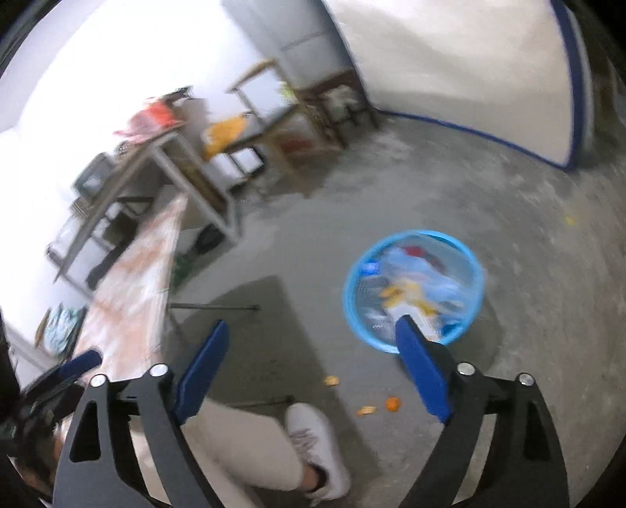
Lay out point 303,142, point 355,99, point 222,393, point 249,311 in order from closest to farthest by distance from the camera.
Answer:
point 222,393 < point 249,311 < point 355,99 < point 303,142

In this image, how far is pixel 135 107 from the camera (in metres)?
1.43

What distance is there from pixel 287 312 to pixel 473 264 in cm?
58.7

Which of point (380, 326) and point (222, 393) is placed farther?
point (222, 393)

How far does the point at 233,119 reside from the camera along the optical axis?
1818mm

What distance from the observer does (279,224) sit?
1.15m

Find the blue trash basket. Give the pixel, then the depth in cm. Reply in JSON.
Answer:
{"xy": [475, 270], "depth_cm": 32.5}

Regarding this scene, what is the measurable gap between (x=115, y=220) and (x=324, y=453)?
2273 millimetres

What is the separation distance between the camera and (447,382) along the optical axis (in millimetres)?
65

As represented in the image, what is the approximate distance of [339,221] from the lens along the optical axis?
93.0cm

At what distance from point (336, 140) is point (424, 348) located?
1511 mm

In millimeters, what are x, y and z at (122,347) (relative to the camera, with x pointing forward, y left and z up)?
(216, 231, -110)

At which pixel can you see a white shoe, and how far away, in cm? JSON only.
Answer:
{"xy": [319, 449], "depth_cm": 38.1}

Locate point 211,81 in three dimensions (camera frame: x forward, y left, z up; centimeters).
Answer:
(161.7, 90.1, 160.6)

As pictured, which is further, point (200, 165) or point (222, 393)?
point (200, 165)

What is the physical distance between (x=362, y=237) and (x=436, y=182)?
0.37 metres

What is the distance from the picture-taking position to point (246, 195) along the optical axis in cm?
163.7

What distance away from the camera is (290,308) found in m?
0.78

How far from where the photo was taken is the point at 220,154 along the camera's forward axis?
1654 mm

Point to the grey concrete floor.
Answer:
[528, 219]
